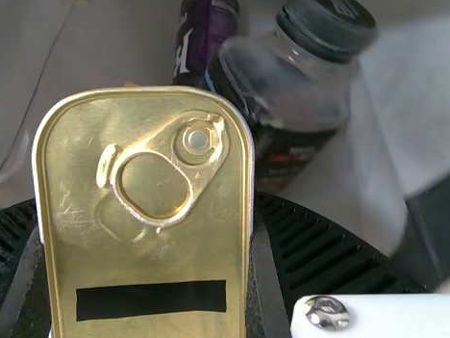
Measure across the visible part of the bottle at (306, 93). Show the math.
Physical span ~ 6.3 cm
Edge pixels: (246, 37), (341, 126)
Span in pixels = sqrt((341 - 246)**2 + (126 - 37)**2) = 130 px
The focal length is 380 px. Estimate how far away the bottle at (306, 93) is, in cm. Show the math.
Depth = focal length * physical span / span in pixels = 380 * 6.3 / 130 = 18.4 cm
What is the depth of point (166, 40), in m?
0.34
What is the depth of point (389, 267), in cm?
7.9
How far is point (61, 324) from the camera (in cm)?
9.7
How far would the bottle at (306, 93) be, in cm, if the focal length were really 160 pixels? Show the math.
Depth = focal length * physical span / span in pixels = 160 * 6.3 / 130 = 7.8 cm
